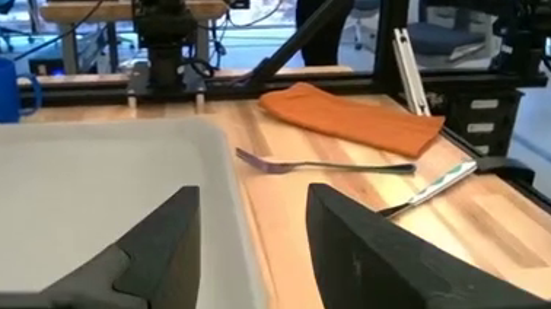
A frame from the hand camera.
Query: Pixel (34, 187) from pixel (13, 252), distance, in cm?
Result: 11.7 cm
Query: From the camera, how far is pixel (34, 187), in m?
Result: 0.478 m
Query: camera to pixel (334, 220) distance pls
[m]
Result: 0.090 m
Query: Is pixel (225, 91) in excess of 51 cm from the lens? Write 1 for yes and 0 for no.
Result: 1
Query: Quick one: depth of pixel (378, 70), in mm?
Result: 807 mm
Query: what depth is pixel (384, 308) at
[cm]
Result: 7.4 cm
